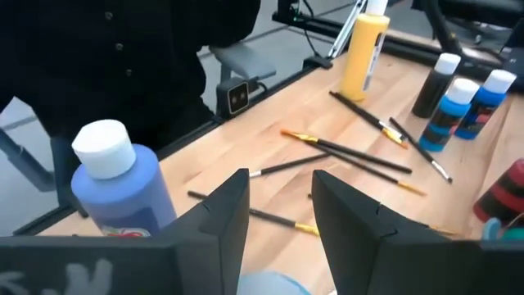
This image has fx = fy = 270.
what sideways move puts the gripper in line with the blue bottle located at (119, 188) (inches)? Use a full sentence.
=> Relative to the jaws, the side-to-side position of the blue bottle located at (119, 188) is 3.5 in left.
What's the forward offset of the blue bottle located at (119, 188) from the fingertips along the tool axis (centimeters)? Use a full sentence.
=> Along the tool axis, the blue bottle located at (119, 188) sits beyond the tool tip by 3.4 cm.
